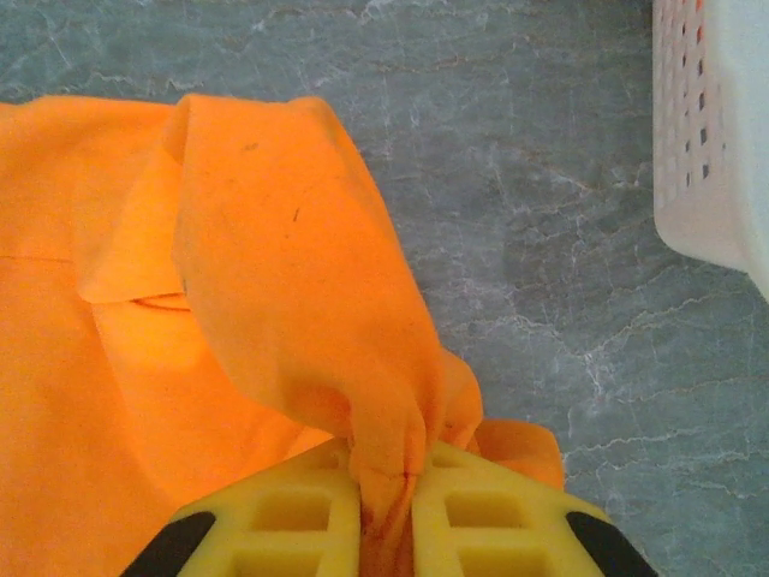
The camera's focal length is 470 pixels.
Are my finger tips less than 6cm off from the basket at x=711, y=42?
No

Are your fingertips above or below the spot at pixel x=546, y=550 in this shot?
Above

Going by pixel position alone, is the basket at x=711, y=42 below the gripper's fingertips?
No

